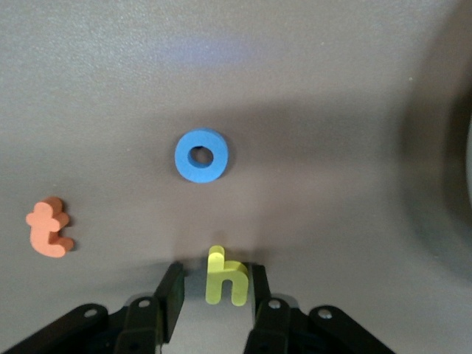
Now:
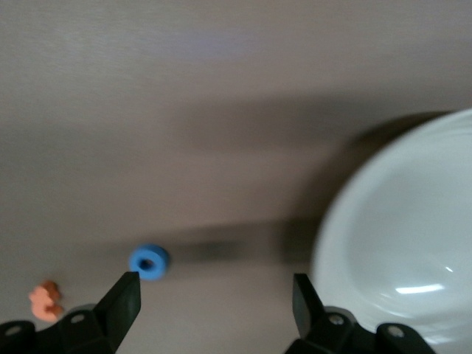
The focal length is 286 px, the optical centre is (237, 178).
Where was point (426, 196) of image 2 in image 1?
out of view
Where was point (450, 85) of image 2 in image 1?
out of view
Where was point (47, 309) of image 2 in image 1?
[53, 239]
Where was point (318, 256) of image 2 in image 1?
out of view
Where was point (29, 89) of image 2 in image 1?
out of view
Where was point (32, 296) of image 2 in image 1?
[31, 219]
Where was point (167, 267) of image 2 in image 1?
[229, 167]
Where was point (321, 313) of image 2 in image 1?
on the gripper
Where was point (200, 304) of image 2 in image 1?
[275, 229]
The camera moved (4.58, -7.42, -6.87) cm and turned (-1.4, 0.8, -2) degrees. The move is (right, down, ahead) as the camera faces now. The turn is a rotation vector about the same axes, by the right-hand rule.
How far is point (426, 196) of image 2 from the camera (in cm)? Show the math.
In image 1: out of view, so can't triangulate
Estimated depth ~ 18.9 cm
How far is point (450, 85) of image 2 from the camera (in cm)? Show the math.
In image 1: out of view, so can't triangulate
Estimated depth ~ 16.9 cm
